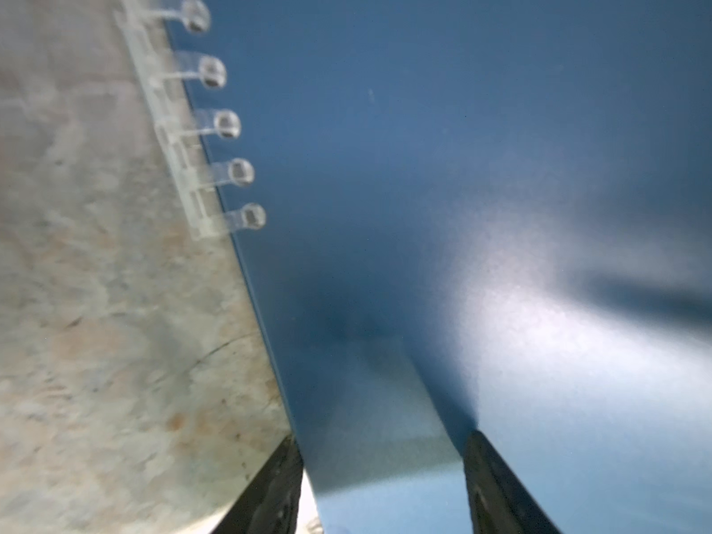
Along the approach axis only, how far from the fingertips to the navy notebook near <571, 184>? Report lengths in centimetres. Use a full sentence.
In the gripper's forward direction, the gap from the tips to the navy notebook near <571, 184> measures 1 centimetre.
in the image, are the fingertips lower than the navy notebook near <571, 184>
Yes.
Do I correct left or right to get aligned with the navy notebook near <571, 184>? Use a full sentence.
The navy notebook near <571, 184> is positioned to the gripper's right.
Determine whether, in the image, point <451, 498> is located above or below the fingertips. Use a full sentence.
Point <451, 498> appears below the fingertips in the image.
